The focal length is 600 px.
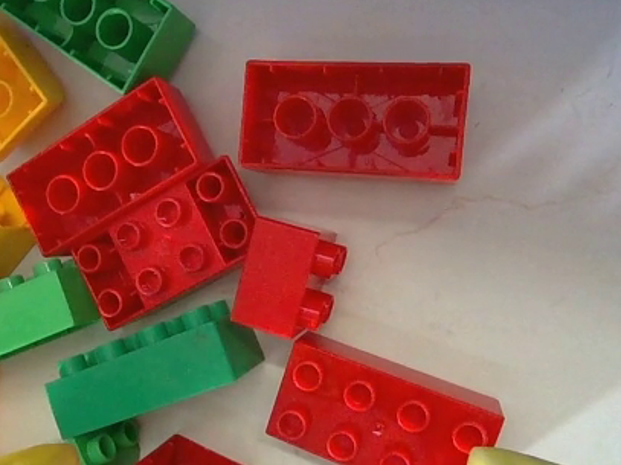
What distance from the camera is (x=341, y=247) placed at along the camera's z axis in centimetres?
18.7

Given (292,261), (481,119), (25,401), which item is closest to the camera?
(292,261)

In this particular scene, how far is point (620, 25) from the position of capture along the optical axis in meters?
0.181

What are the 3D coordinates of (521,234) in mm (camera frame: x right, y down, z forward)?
(63, 1, 186)

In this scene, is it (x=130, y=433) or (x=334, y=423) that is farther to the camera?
(x=130, y=433)

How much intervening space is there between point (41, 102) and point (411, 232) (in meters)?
0.127

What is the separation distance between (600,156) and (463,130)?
0.046 m

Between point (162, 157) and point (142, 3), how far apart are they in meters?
0.051

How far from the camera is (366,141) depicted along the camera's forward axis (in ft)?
0.572

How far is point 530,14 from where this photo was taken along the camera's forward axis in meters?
0.186

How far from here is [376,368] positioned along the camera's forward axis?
0.178 meters

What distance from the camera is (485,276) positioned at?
18.8 centimetres

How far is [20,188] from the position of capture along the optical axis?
0.195 meters

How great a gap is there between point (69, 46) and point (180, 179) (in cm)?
6.2

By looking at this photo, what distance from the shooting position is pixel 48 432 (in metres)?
0.219

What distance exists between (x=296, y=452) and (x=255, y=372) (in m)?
0.030

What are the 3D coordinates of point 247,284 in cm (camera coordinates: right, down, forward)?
(-1.8, 1.5, 17.0)

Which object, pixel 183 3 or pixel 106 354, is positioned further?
pixel 183 3

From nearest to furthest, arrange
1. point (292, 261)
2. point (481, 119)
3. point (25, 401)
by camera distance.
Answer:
point (292, 261) < point (481, 119) < point (25, 401)

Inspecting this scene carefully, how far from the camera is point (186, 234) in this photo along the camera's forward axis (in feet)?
0.613

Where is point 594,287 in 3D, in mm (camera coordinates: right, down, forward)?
(83, 16, 182)

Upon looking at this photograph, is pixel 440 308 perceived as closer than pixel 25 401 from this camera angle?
Yes

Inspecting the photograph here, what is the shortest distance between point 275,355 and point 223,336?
0.103ft
